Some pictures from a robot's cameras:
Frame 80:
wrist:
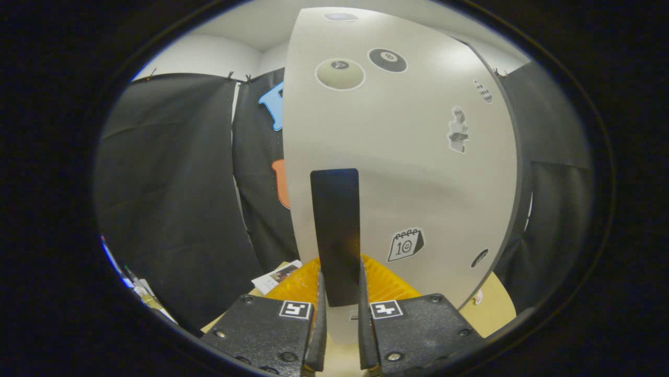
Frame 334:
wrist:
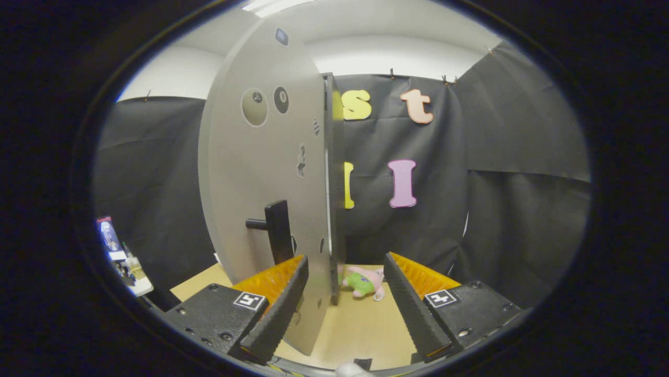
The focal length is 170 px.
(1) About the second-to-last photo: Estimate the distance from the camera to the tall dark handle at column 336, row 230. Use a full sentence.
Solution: The depth of the tall dark handle at column 336, row 230 is 12.2 cm.
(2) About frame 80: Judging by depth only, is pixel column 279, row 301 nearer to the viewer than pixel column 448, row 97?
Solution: Yes
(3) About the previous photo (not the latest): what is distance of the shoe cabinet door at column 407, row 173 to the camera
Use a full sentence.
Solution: The distance from the camera to the shoe cabinet door at column 407, row 173 comes out to 17.2 cm.
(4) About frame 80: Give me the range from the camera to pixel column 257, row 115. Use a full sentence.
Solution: From where the picture was taken, pixel column 257, row 115 is about 83.3 cm away.
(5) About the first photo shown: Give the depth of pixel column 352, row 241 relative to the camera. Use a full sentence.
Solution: From the lens, pixel column 352, row 241 is about 12.5 cm away.
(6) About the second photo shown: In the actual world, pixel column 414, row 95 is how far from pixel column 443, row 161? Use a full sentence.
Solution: The distance from pixel column 414, row 95 to pixel column 443, row 161 is 48.7 cm.
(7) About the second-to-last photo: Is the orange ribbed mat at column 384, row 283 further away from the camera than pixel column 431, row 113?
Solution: No
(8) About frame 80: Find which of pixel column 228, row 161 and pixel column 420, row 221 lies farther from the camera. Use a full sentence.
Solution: Of pixel column 228, row 161 and pixel column 420, row 221, the camera is farther from pixel column 228, row 161.
